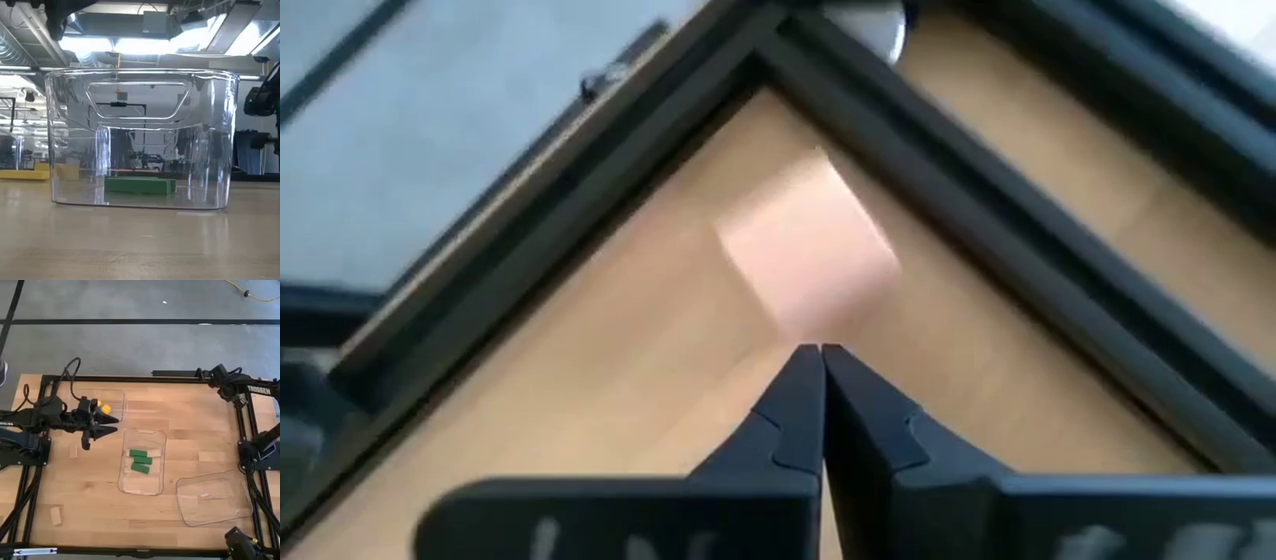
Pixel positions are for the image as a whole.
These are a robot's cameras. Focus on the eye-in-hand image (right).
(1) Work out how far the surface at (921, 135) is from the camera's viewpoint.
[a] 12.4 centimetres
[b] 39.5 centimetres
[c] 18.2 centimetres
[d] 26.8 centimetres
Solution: a
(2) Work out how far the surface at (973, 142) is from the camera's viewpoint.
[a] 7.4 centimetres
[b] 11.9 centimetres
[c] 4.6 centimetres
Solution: b
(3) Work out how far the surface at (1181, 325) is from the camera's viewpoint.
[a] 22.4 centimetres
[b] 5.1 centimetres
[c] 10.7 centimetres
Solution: c
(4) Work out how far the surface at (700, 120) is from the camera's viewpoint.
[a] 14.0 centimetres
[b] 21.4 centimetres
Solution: a
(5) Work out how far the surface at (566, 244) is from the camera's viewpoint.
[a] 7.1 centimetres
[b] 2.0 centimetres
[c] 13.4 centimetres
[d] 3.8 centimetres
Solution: c
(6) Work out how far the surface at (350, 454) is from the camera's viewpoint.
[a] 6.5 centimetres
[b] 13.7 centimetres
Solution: b
